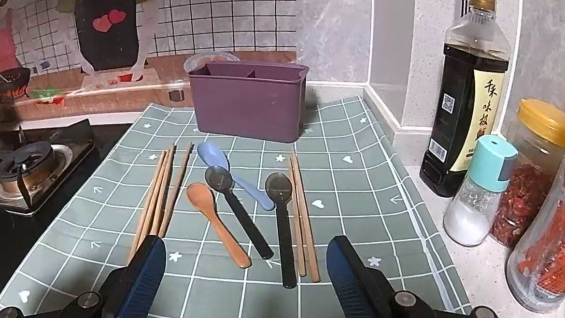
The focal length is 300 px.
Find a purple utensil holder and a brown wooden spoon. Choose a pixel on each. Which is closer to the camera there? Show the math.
Purple utensil holder: pixel (250, 102), depth ≈ 45.2 cm
Brown wooden spoon: pixel (218, 225), depth ≈ 31.4 cm
Compare the depths: 31.4 < 45.2
Closer: brown wooden spoon
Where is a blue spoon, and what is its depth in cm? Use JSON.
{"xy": [213, 155], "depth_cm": 42.1}
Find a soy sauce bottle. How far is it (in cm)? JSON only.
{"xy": [465, 95], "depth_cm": 26.2}
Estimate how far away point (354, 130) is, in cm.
47.3
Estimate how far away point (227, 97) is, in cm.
46.1
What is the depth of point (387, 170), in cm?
36.9
